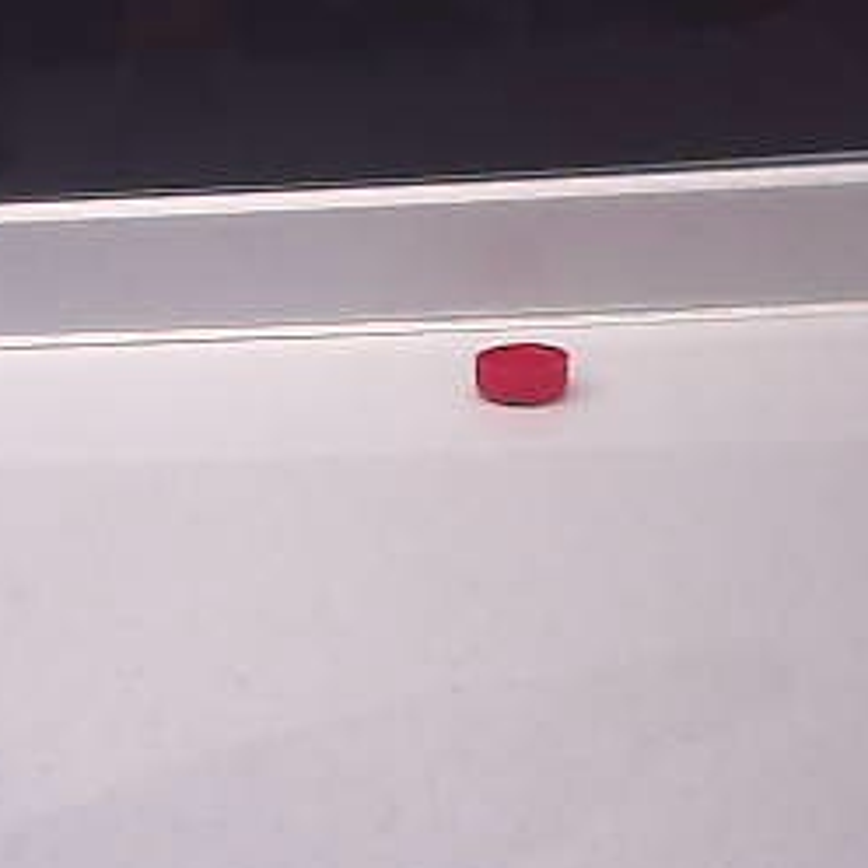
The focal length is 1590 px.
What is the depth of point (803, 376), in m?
0.57
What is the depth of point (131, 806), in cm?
34.4
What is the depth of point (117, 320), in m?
0.65
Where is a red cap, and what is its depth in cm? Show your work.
Location: (526, 376)
Opposite edges: (477, 374), (568, 374)
Span in pixels = 568 - 477 = 91 px
Real span: about 3.2 cm
Depth = focal length * real span / span in pixels = 1590 * 3.2 / 91 = 55.9 cm
